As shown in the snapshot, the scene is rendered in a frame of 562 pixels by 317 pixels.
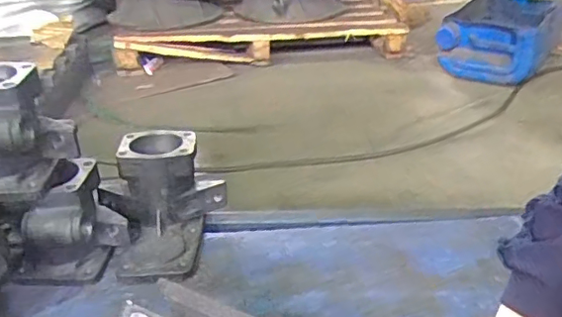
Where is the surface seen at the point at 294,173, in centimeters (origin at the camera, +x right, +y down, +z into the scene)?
(2.9, 3.3, 121.7)

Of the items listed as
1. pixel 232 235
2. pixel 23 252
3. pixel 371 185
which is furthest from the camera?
pixel 371 185

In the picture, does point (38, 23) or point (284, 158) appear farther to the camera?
point (38, 23)

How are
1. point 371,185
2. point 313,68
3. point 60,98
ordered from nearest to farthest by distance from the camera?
point 371,185 → point 60,98 → point 313,68

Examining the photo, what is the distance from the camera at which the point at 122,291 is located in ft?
2.247

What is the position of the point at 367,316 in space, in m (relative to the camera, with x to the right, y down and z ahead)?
(0.101, 0.184, 0.653)

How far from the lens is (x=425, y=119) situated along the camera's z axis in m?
1.409

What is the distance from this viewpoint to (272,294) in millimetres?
686

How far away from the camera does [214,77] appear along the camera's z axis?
168.2 cm

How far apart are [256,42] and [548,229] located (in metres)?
1.417

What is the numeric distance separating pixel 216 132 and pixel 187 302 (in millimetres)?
953

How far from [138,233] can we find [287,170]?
20.12 inches

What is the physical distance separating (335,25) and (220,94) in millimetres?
479

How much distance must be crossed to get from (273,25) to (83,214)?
1176mm

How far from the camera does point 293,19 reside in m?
1.725

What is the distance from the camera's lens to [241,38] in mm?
1712

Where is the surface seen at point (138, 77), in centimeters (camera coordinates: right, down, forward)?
(-42.2, -23.8, 165.3)

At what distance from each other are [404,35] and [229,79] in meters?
0.547

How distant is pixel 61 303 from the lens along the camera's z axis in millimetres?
672

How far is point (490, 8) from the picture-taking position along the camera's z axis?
1.686m

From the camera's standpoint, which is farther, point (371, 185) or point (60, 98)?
point (60, 98)

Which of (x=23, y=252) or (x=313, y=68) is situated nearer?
(x=23, y=252)

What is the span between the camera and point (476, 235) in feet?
2.478
